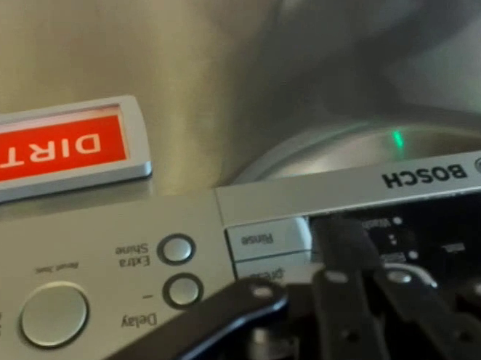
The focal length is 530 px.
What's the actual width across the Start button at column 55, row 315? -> 2.2 cm
